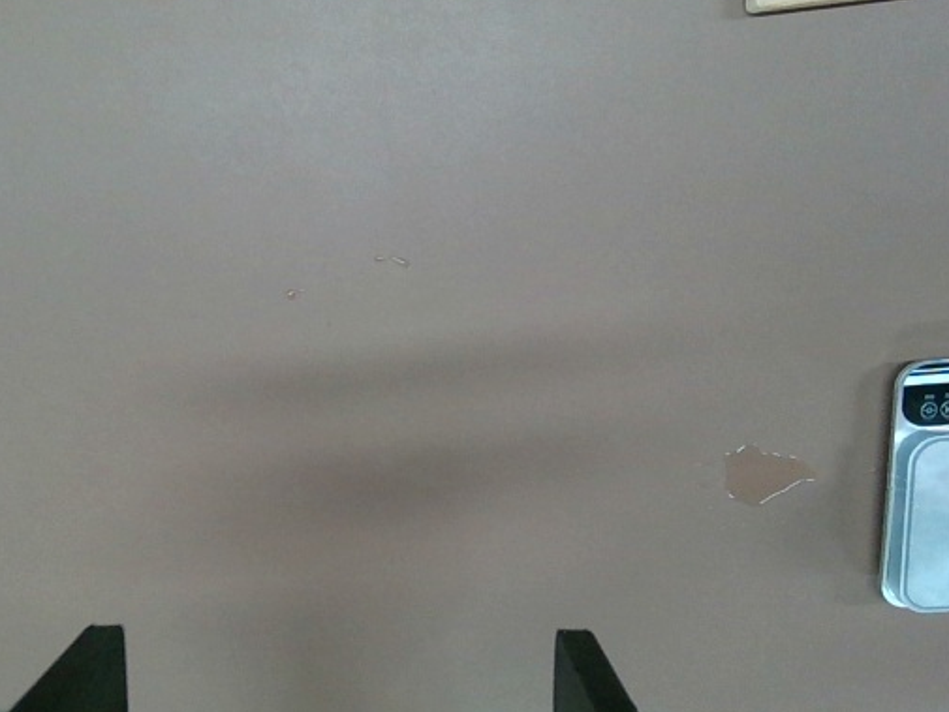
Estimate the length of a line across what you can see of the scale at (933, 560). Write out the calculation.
True size ~ 19.8 cm
Opposite edges: (933, 359), (933, 611)
Size in pixels = 611 - 359 = 252 px
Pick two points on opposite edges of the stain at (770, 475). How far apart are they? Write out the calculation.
True size ~ 7.2 cm
Opposite edges: (726, 475), (816, 475)
Size in pixels = 816 - 726 = 90 px
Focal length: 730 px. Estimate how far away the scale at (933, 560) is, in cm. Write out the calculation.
Distance = focal length * true size / size in pixels = 730 * 19.8 / 252 = 57.4 cm
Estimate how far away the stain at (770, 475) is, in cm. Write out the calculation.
Distance = focal length * true size / size in pixels = 730 * 7.2 / 90 = 58.4 cm
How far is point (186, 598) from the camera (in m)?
0.614
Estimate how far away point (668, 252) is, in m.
0.534
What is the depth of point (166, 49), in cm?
50.9
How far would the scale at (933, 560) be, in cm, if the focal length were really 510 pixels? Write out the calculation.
Distance = focal length * true size / size in pixels = 510 * 19.8 / 252 = 40.1 cm
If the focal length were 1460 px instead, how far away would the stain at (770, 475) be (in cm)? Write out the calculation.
Distance = focal length * true size / size in pixels = 1460 * 7.2 / 90 = 116.8 cm
